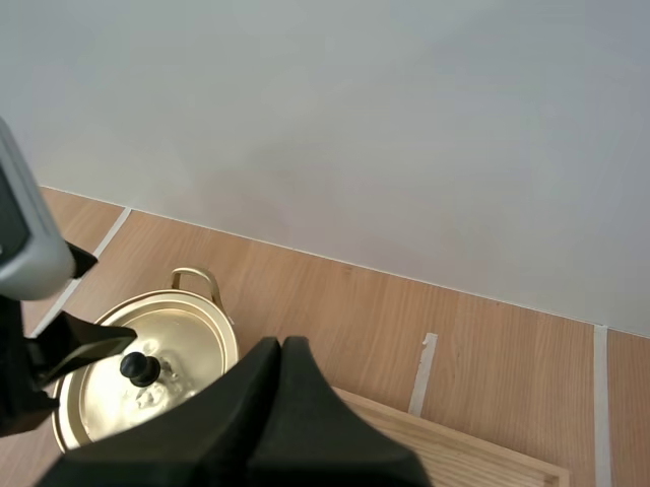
Input: Would you say point 49,116 or point 548,59 is farther from the camera?
Output: point 49,116
Input: How far from the camera would you say point 491,178 is? Give it in centimeters. Digits only.
Output: 29.8
Input: Could you estimate how far point 29,18 is from the camera? Give it in centimeters. Digits only.
Output: 31.7
Input: Is it the case that point 622,219 is closer to the camera than point 197,341? (Y/N)
Output: Y
Input: Under 18 cm from the camera, point 511,288? (Y/N)
Output: N
Input: How much distance lies between point 491,178 and point 49,116, point to point? Give it in centimeters. Digits only.
Output: 46.7
